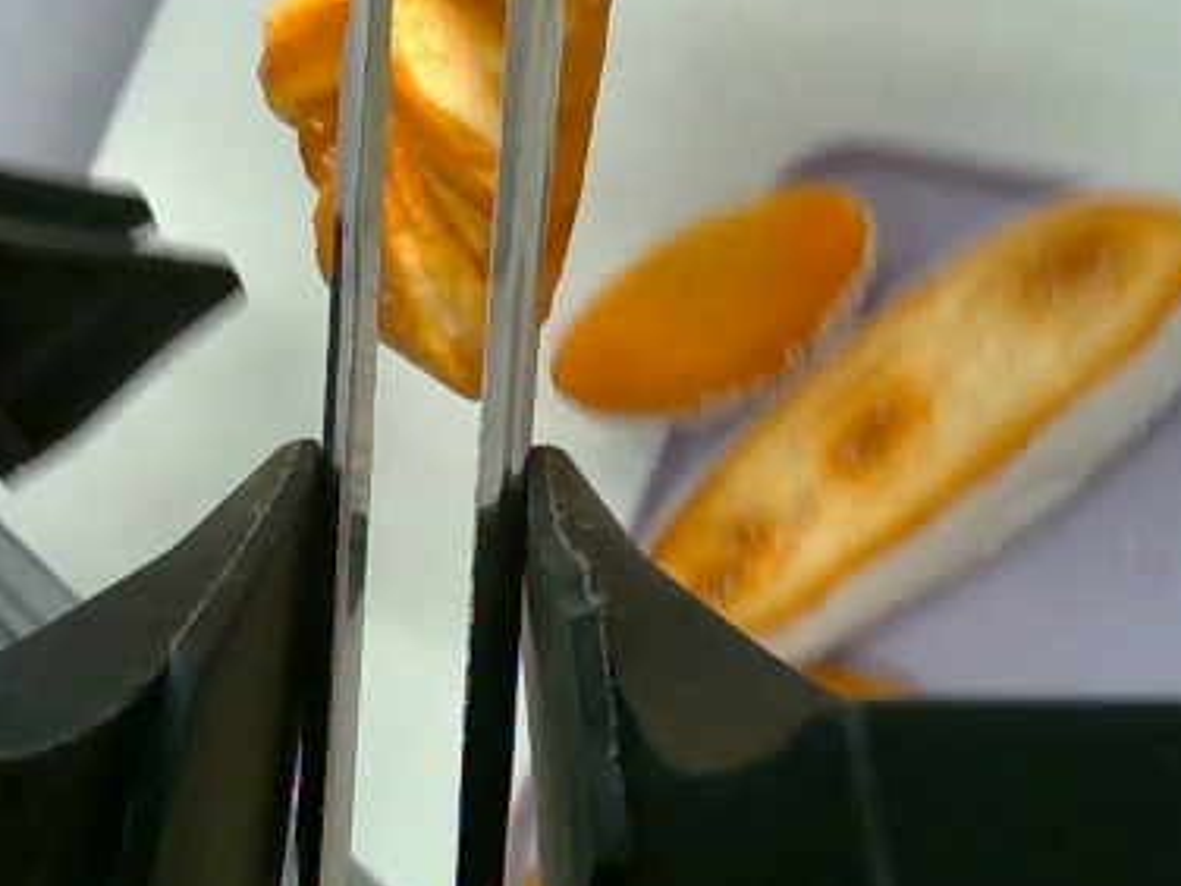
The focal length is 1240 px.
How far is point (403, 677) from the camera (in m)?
0.50
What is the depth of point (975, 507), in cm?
34.0
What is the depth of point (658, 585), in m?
0.10
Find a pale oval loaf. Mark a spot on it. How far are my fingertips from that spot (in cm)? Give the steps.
Where the fingertips would meet: at (422, 479), depth ≈ 14.9 cm
Pale oval loaf: at (1022, 362), depth ≈ 33.2 cm
Ahead = object depth − fingertip depth = 33.2 − 14.9 = 18.3 cm
Right of the fingertips ≈ 15.5 cm
Down from the fingertips ≈ -1.1 cm
Total distance = √(ahead² + right² + down²) = √(18.3² + 15.5² + (-1.1)²) = 24.0 cm
